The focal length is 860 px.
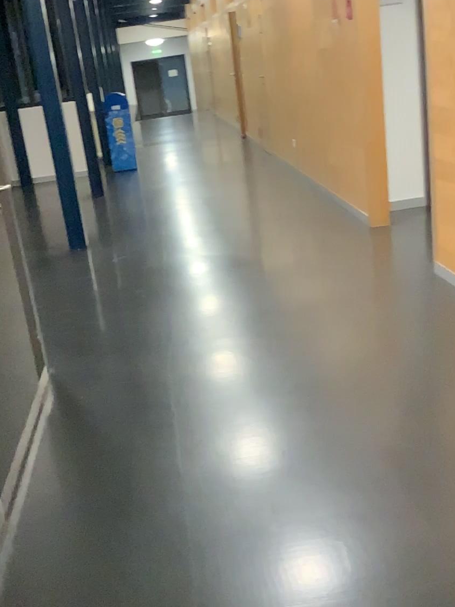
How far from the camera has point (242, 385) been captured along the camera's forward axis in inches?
151

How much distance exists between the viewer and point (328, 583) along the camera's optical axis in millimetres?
2338

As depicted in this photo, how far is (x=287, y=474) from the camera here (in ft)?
9.80

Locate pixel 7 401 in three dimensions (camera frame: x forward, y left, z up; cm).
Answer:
(368, 95, -42)

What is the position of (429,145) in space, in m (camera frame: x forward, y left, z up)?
(4.91, -1.12, 0.88)

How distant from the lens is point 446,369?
372 cm

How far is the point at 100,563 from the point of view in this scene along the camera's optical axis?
2.58 metres

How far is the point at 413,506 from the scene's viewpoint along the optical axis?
8.80 feet

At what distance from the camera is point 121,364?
4270 millimetres

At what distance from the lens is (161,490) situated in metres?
2.98

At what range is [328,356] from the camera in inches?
159

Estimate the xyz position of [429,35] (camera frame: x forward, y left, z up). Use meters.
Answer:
(4.68, -1.06, 1.41)
